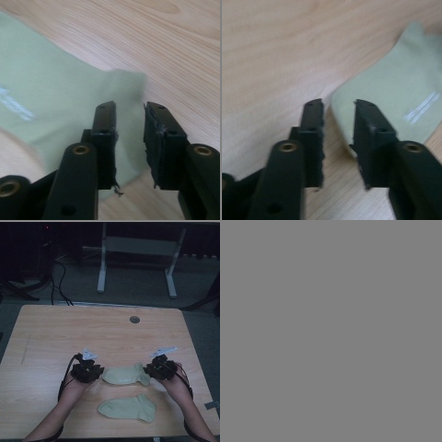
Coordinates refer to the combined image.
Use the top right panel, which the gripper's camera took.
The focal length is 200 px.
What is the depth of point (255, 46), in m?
0.181
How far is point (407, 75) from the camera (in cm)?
19.8
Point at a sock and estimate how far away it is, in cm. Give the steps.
Position in the image: (405, 98)
Edges: (375, 63), (434, 129)
Apparent span = √((434 − 375)² + (129 − 63)²) = 89 px
Real span ≈ 8.2 cm
Depth = focal length × real span / apparent span = 200 × 8.2 / 89 = 18.4 cm
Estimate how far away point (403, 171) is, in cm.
6.6
